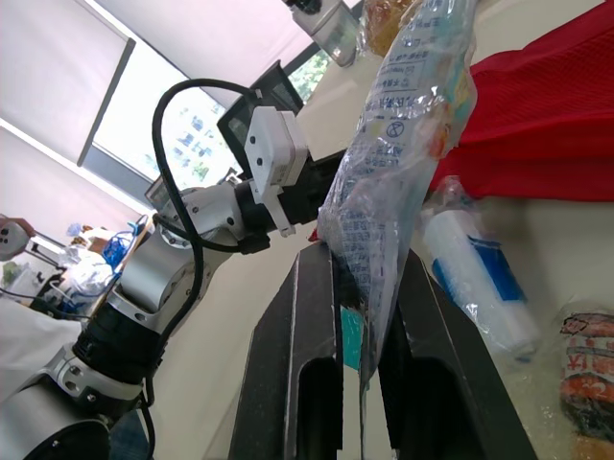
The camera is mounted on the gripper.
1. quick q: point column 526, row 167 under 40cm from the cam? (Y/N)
Y
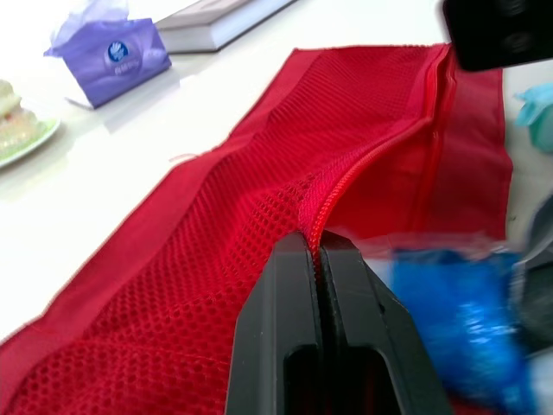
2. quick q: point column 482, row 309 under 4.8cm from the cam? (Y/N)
N
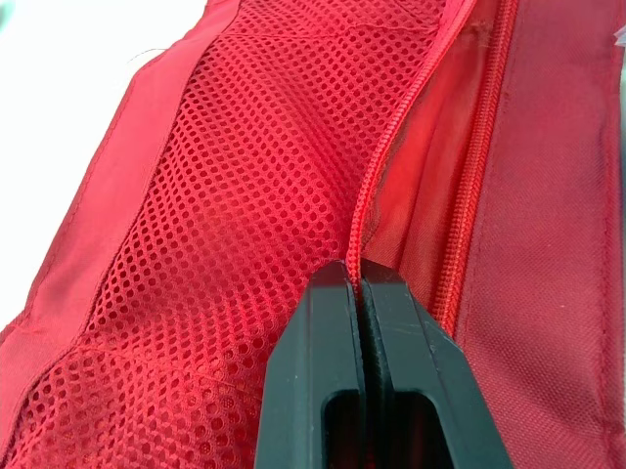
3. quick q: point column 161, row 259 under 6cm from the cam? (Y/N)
N
